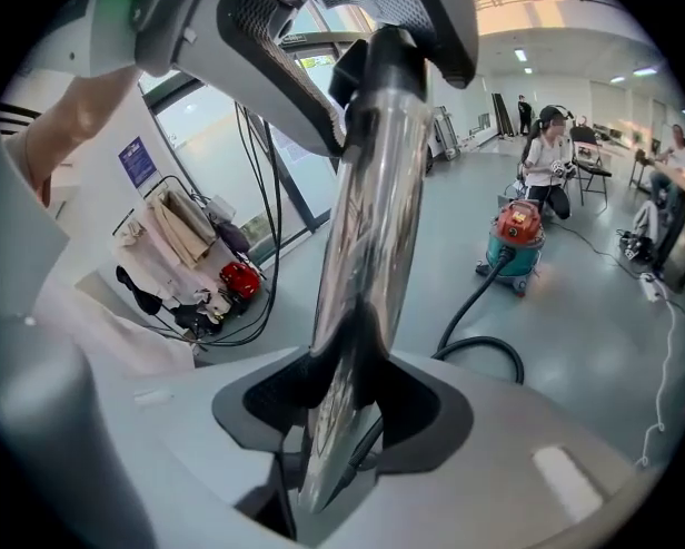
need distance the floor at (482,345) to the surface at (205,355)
~250 cm
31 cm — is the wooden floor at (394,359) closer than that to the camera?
can't see any wooden floor
